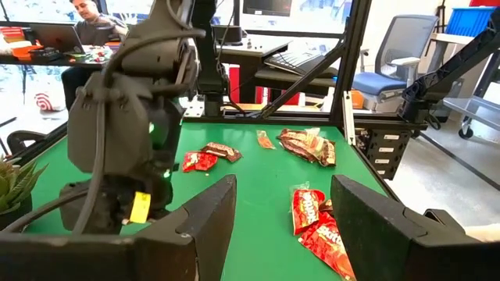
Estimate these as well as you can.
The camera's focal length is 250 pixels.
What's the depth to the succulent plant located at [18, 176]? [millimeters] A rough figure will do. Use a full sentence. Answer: The z-distance from the camera to the succulent plant located at [18, 176] is 334 millimeters.
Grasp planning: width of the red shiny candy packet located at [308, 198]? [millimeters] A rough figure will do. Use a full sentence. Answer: The true width of the red shiny candy packet located at [308, 198] is 40 millimeters.
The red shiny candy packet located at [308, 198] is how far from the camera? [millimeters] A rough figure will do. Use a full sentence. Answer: Seen from the camera, the red shiny candy packet located at [308, 198] lies at a depth of 401 millimeters.
